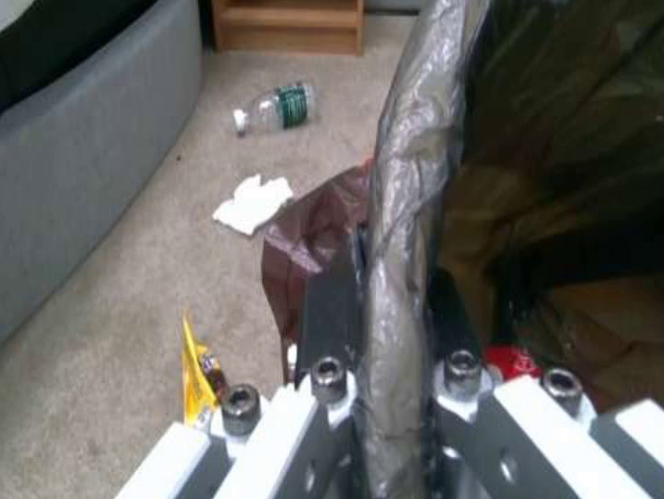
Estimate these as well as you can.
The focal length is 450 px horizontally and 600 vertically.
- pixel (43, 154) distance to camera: 56cm
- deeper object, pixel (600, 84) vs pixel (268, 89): pixel (268, 89)
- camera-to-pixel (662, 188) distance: 18cm
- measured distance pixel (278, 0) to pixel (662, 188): 122cm
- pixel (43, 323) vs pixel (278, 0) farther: pixel (278, 0)
